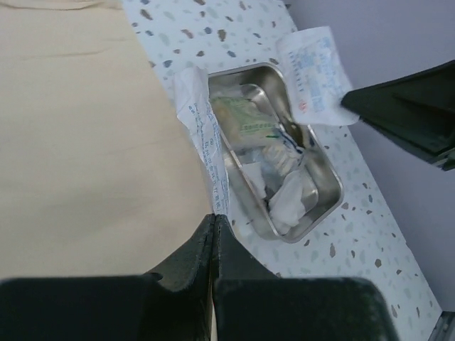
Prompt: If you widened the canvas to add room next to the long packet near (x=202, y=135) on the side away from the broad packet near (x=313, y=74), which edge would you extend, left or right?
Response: left

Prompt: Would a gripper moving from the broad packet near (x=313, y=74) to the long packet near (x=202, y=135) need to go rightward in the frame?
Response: no

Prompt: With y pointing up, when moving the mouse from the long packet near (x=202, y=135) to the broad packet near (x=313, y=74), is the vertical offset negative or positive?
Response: positive

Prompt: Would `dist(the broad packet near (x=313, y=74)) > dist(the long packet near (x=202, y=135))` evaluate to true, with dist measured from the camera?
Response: yes

